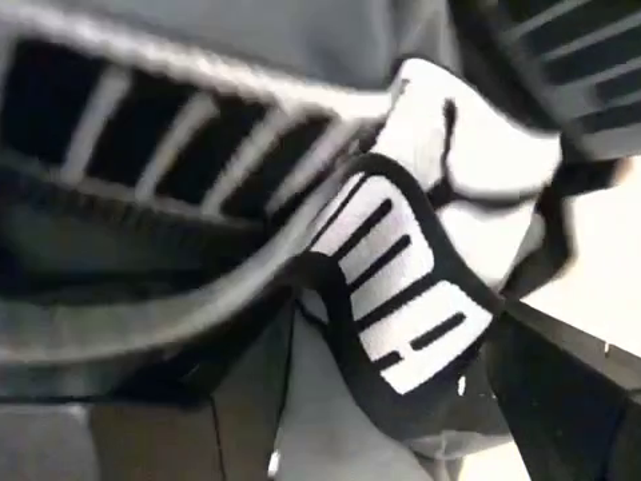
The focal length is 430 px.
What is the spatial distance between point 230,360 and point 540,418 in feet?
0.18

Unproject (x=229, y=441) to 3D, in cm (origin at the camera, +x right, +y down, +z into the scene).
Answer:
(-1.3, 2.9, 6.3)

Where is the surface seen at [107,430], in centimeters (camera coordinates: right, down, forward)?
(-1.7, 1.6, 3.6)

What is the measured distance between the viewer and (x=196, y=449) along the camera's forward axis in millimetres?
53

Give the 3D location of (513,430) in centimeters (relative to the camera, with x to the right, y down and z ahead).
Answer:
(4.0, 3.9, 8.6)

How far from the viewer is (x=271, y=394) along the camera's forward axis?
0.281 feet

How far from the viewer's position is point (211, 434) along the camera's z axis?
0.187 feet

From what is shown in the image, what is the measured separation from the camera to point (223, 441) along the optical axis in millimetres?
61

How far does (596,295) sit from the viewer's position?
0.20 m

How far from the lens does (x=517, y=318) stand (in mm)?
84

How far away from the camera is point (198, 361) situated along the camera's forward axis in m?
0.07

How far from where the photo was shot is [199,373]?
64 mm

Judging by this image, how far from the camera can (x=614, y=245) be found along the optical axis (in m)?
0.19

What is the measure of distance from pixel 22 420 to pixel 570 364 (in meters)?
0.07

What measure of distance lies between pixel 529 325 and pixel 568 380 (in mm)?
14

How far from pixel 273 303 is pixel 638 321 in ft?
0.70
